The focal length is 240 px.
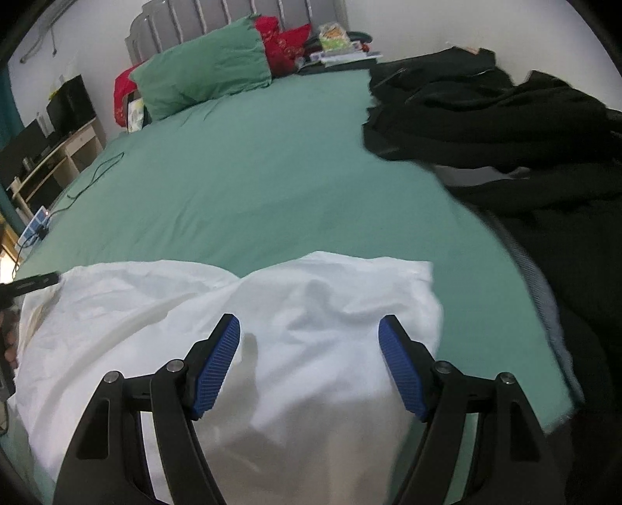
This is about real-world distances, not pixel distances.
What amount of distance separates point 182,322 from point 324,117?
0.370m

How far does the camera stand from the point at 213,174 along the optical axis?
0.287 meters

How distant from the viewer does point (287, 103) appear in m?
0.465

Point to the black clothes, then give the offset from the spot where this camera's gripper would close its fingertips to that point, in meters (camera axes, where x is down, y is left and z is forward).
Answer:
(486, 109), offset (-0.165, -0.151, 0.003)

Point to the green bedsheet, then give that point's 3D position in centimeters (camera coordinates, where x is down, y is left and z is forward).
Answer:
[249,187], at (-7.8, 6.5, 24.7)

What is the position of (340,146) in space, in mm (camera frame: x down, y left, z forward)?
(-139, -38, 274)

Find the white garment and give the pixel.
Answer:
[319,311]

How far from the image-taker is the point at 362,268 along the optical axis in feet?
0.504

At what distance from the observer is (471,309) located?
0.124 metres

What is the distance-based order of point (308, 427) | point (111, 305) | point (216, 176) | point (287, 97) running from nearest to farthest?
1. point (308, 427)
2. point (111, 305)
3. point (216, 176)
4. point (287, 97)

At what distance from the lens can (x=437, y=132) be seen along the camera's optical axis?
18.3 cm

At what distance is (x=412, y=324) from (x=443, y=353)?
0.026 m

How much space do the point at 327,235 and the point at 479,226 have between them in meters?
0.129

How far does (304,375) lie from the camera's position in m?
0.115

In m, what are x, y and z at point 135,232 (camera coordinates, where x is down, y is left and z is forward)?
(-0.033, 0.220, 0.244)

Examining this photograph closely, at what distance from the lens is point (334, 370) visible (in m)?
0.115

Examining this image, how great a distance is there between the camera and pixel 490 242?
0.493 ft

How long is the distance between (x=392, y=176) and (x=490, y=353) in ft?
0.597

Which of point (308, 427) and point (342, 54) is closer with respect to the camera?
point (308, 427)
